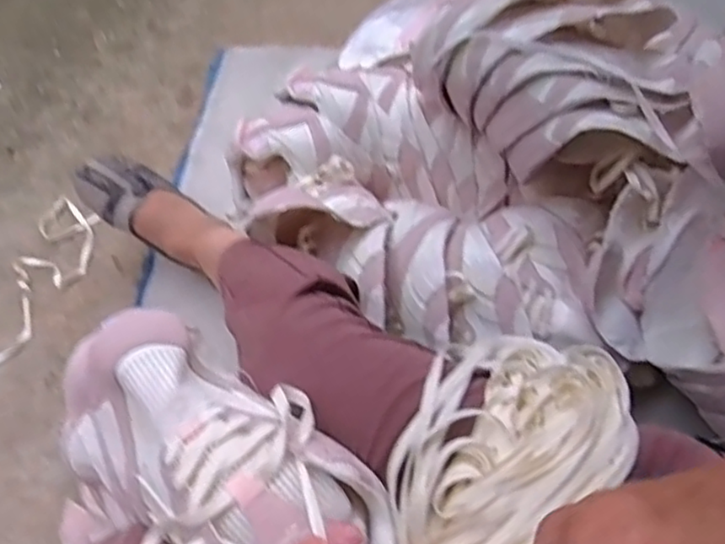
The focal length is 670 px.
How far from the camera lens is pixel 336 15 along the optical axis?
1.06 meters

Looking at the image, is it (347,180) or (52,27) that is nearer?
(347,180)

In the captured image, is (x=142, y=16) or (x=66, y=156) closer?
(x=66, y=156)

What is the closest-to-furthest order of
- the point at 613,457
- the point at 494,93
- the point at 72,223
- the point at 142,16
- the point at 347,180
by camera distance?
the point at 613,457, the point at 494,93, the point at 347,180, the point at 72,223, the point at 142,16

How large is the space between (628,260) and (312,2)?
681 millimetres

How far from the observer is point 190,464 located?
0.40 metres

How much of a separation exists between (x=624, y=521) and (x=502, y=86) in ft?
1.82

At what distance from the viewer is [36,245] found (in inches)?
37.00

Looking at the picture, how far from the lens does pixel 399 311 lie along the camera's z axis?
727mm

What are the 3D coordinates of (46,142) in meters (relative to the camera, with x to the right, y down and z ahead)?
(-0.472, -0.192, 1.013)

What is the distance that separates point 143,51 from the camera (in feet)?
3.52

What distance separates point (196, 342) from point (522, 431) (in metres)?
0.22

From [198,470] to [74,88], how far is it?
84.2 centimetres

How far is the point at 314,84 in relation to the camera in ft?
2.62

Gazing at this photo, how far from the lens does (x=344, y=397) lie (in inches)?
17.74

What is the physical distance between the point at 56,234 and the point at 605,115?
0.73 m

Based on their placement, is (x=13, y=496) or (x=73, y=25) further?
(x=73, y=25)

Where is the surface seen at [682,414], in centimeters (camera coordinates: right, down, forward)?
(34.3, 15.3, 71.7)

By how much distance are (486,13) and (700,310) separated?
0.37 meters

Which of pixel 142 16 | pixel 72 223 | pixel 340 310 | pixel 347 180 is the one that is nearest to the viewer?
pixel 340 310

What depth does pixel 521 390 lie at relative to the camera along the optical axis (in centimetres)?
43.4

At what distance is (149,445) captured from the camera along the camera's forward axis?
16.49 inches

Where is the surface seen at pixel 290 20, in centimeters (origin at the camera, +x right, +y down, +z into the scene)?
(-11.3, -39.4, 107.2)
